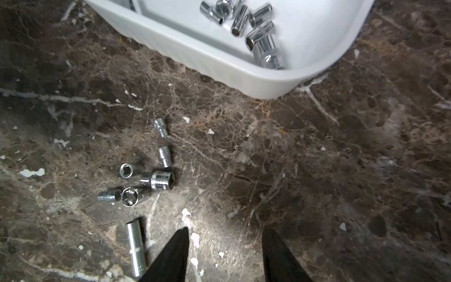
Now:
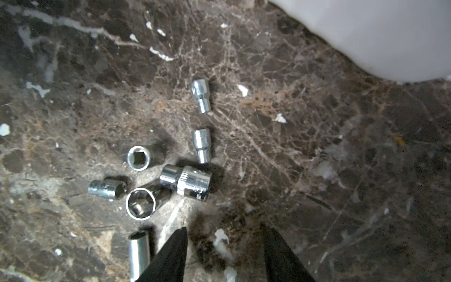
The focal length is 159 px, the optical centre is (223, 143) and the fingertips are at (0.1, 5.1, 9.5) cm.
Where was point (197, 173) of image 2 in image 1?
[163, 173]
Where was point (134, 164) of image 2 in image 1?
[123, 175]
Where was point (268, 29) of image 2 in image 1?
[195, 82]
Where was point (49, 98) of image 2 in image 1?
[69, 146]
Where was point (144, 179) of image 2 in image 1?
[133, 186]
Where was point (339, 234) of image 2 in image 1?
[258, 196]
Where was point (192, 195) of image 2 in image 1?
[160, 187]
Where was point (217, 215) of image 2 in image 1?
[181, 200]
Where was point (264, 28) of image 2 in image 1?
[193, 82]
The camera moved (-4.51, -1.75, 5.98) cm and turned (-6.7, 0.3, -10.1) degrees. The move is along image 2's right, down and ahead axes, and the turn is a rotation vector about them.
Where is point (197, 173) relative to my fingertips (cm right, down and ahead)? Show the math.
In image 1: (163, 173)
Lens distortion: small
With the camera's turn undone = (163, 173) rotated by (6.7, -0.3, 10.1) degrees = (160, 143)
Parallax in x = 160 - 197 = -37 px
Pixels from centre = 160 - 223 = -63 px
Depth = (focal length * move right - pixels from centre * move ahead) / parallax = (159 * (-4.51) - (-63) * 5.98) / (-37) = (-717.09 - (-376.74)) / (-37) = -340.35 / (-37) = 9.2 cm
Right of the camera = (x - centre x) * depth / focal length = (197 - 223) * 9.2 / 159 = -1.5 cm
Down from the camera = (y - centre y) * depth / focal length = (173 - 143) * 9.2 / 159 = 1.7 cm
From the fingertips = (right, down, depth) - fingertips = (-1.5, 1.7, 9.2) - (0.1, 5.1, 9.5) = (-1.6, -3.4, -0.3) cm
Between the fingers? no
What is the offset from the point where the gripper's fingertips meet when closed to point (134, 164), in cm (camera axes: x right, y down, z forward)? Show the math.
In image 1: (123, 175)
Lens distortion: small, but non-square pixels can throw off triangulation
Depth by eye ≈ 8.7 cm
Right of the camera = (x - centre x) * depth / focal length = (134 - 223) * 8.7 / 159 = -4.9 cm
Down from the camera = (y - centre y) * depth / focal length = (164 - 143) * 8.7 / 159 = 1.1 cm
From the fingertips = (right, down, depth) - fingertips = (-4.9, 1.1, 8.7) - (0.1, 5.1, 9.5) = (-5.0, -4.0, -0.8) cm
Between the fingers? no
